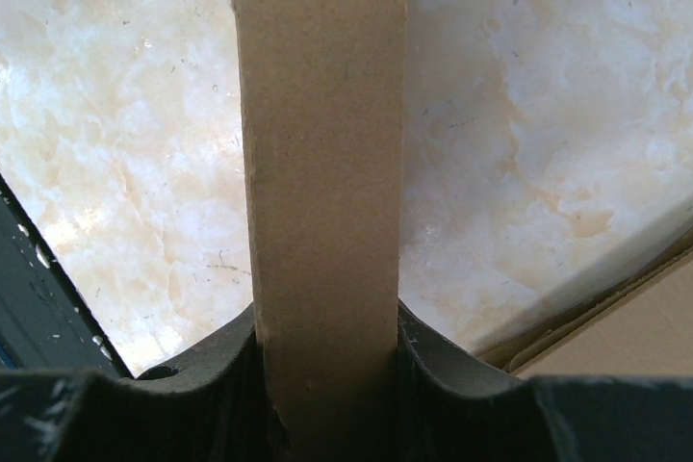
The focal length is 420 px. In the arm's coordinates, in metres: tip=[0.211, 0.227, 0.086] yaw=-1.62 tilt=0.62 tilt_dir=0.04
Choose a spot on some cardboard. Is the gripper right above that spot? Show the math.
Cardboard: pixel (320, 45)
Going straight down, the gripper lands at: (330, 291)
Error right in the picture: about 0.003 m
Error up in the picture: about 0.070 m
Picture right, in the arm's axes = (cos(yaw), sin(yaw)) = (cos(-1.62), sin(-1.62)) = (-0.049, -0.999)
Picture up, in the arm's axes = (-sin(yaw), cos(yaw)) = (0.999, -0.049)
Move = error right * picture right + error up * picture up = 0.003 * (-0.049, -0.999) + 0.070 * (0.999, -0.049) = (0.070, -0.006) m
Goal = tip + move = (0.211, 0.227) + (0.070, -0.006) = (0.281, 0.221) m
Distance to move = sqrt(0.070^2 + (-0.006)^2) = 0.070 m
Lined up (within 0.02 m)? 0.070 >= 0.02, so no
